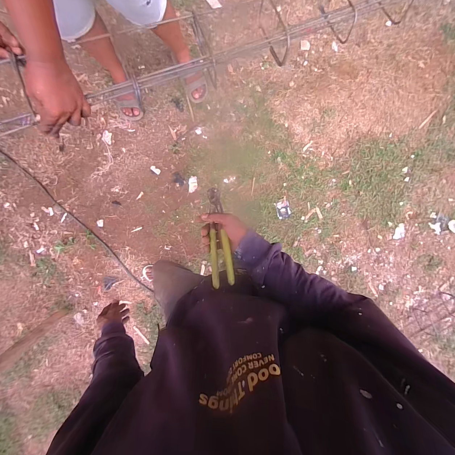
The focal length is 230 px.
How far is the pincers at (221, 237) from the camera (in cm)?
49.0
